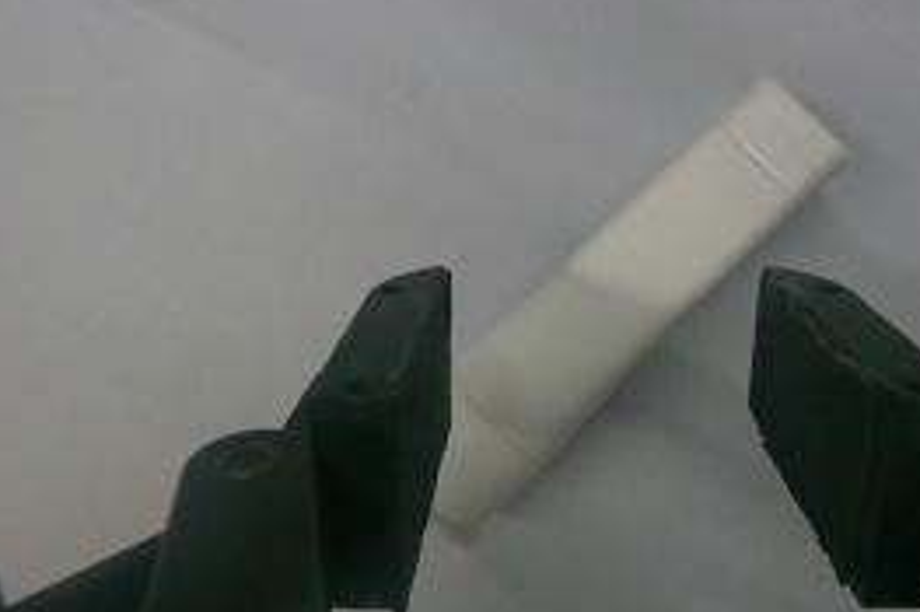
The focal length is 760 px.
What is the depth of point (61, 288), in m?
0.155
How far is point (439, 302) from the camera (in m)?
0.094
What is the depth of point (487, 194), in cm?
14.5
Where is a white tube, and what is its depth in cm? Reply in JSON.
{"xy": [540, 368], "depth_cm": 12.0}
